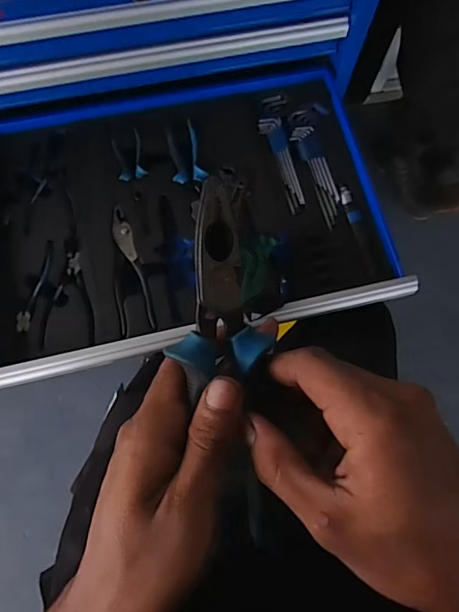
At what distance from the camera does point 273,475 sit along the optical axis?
0.753 feet

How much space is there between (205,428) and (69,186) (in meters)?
0.60

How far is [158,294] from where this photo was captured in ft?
2.24

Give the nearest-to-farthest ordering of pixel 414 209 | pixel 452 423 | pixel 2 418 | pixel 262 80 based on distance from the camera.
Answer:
pixel 262 80, pixel 2 418, pixel 414 209, pixel 452 423

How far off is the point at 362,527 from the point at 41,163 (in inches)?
28.02

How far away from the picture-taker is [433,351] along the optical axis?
1.86 m

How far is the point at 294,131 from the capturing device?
769 mm

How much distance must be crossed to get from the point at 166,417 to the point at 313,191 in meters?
0.58

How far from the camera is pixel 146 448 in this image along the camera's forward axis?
231 millimetres

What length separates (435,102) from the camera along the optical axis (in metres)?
1.33

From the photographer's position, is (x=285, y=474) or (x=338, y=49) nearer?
(x=285, y=474)

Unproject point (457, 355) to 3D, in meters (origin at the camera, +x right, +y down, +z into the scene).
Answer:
(0.865, 0.187, 1.784)

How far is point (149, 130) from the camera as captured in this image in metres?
0.75

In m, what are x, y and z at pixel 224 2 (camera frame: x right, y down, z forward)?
(-0.006, -0.409, 0.626)

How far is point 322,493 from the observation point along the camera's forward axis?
0.22 metres

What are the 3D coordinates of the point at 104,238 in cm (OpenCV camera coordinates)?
(-18.9, -10.2, 70.6)

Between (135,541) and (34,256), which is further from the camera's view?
(34,256)

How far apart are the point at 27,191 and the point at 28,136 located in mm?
94

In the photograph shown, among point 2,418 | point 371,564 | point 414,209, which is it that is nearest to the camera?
point 371,564

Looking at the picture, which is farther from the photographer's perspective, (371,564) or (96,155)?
(96,155)

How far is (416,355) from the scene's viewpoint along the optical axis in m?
1.92

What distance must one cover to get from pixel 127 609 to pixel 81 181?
0.64 m

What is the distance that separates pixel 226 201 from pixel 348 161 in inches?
8.29
